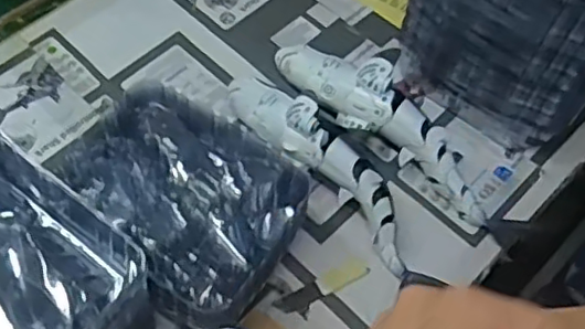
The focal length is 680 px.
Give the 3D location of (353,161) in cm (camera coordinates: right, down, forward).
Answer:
(5.8, -0.3, 67.0)

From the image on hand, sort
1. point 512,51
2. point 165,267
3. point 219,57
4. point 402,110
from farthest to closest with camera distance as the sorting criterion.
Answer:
1. point 219,57
2. point 402,110
3. point 512,51
4. point 165,267

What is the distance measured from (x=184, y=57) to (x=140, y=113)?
0.158 metres

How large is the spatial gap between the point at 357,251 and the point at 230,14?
0.339 metres

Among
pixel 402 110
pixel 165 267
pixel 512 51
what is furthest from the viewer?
pixel 402 110

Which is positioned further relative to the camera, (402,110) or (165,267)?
(402,110)

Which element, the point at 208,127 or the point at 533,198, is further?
the point at 533,198

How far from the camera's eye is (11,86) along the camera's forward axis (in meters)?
0.758

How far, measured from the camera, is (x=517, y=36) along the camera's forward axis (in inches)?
25.37

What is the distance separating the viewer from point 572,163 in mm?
767

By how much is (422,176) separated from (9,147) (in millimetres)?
426

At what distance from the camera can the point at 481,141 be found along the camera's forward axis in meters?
0.782

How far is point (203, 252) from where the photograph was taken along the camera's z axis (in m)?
0.599

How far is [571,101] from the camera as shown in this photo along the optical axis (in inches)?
26.95

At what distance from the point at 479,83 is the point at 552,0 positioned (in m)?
0.133

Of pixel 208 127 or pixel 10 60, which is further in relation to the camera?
pixel 10 60

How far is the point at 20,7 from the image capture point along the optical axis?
818 mm

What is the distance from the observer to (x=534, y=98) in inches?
27.10

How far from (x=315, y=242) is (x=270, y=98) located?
15.5cm

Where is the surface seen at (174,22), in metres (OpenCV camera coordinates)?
(-0.147, -0.177, 0.831)

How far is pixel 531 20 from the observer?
622mm

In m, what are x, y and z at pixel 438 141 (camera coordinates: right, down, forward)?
(0.150, -0.024, 0.724)

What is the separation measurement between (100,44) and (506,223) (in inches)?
19.88
